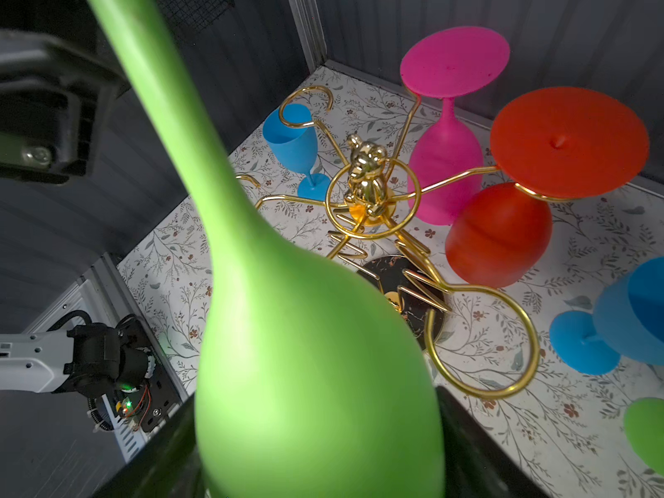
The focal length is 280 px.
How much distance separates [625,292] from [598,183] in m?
0.167

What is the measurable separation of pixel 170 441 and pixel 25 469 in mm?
727

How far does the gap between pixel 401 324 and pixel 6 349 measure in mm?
494

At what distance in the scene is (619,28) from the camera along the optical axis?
36.4 cm

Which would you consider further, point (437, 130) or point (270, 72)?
point (270, 72)

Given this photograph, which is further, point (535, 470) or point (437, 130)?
point (535, 470)

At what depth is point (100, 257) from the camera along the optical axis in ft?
2.137

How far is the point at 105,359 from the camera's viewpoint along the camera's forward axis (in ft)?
1.320

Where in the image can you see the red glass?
[499,235]

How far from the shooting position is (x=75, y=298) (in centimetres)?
62.0

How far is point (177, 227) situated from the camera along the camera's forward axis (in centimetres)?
63.3

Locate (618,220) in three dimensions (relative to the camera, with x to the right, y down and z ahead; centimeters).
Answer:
(42.8, -4.0, 43.0)

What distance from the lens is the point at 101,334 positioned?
41.2 centimetres

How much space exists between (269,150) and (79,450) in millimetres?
646

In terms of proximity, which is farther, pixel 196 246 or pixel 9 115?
pixel 196 246

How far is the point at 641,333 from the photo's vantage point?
9.58 inches

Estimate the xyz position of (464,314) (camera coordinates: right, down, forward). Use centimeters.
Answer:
(19.6, 9.2, 42.6)

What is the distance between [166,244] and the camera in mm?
620
